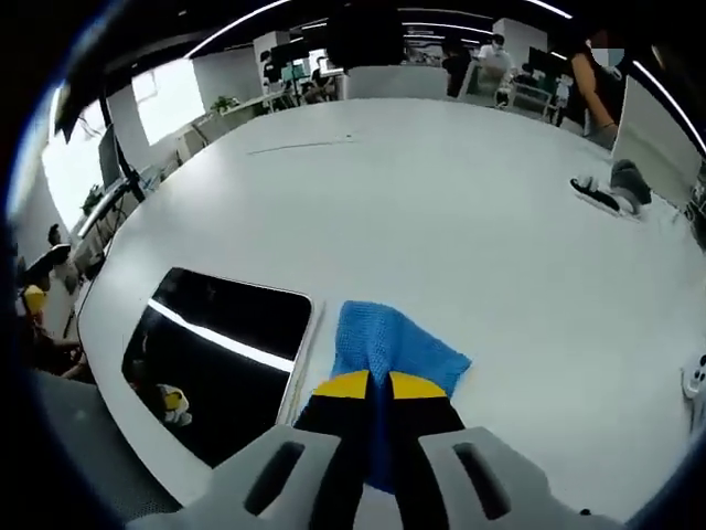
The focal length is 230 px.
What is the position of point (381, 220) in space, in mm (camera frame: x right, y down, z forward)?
(17, -50, 238)

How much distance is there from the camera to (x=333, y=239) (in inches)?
8.83

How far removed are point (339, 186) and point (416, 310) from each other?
8.04 inches

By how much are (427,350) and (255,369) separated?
11.7 cm

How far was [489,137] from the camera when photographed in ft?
1.401

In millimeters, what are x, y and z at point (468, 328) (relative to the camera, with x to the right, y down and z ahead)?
(74, 43, 151)

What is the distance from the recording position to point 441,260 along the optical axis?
0.195 meters

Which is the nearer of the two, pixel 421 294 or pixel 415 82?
pixel 421 294

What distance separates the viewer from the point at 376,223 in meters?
0.234

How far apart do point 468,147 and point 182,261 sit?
512 mm

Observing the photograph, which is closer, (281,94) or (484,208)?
(484,208)

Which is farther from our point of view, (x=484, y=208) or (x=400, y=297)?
(x=484, y=208)

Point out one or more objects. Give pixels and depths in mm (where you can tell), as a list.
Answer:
- mirror (221, 348)
- blue cleaning cloth (392, 348): 117 mm

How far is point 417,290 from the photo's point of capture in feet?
0.581

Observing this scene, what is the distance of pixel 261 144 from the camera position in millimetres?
514

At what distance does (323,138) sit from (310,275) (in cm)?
39.7

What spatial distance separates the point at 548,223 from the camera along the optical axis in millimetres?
218

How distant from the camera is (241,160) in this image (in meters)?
0.449
